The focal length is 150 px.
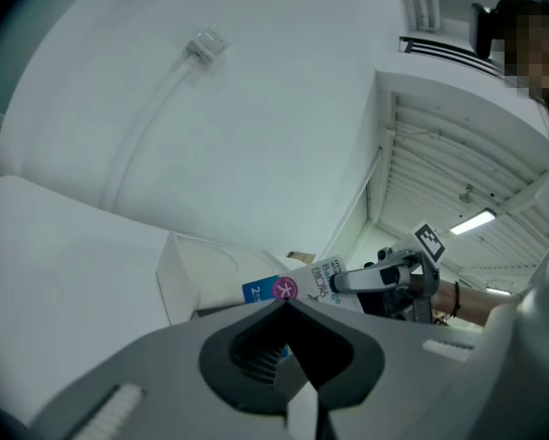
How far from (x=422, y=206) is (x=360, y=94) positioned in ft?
10.37

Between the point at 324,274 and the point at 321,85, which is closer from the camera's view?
the point at 324,274

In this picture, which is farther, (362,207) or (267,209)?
(362,207)

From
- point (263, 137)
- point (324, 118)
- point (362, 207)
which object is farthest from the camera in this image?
point (362, 207)

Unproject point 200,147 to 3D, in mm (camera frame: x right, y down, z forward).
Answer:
(-227, -222, 421)

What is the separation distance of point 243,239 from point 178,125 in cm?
54.4

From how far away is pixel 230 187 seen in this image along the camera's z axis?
0.56 meters

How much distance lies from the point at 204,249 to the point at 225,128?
0.40 m

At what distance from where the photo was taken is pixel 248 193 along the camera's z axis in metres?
0.64

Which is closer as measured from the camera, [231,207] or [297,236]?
[231,207]

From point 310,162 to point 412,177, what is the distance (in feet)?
8.46

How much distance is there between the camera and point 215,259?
0.24 meters

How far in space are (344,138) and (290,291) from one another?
120.7cm

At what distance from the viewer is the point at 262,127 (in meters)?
0.53

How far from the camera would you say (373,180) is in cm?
272.5

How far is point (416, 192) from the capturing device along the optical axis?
2.31 meters

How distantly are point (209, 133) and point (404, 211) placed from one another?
180.33 inches

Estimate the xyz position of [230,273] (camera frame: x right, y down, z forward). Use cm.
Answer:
(-7.0, 8.3, 22.5)

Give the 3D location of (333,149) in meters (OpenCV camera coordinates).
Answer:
(0.400, -0.494, 0.954)

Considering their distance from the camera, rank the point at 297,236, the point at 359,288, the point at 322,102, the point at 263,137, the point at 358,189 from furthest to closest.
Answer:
1. the point at 358,189
2. the point at 297,236
3. the point at 322,102
4. the point at 263,137
5. the point at 359,288

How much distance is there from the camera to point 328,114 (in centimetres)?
74.7

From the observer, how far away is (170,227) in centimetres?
45.7

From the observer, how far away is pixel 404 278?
0.494 feet
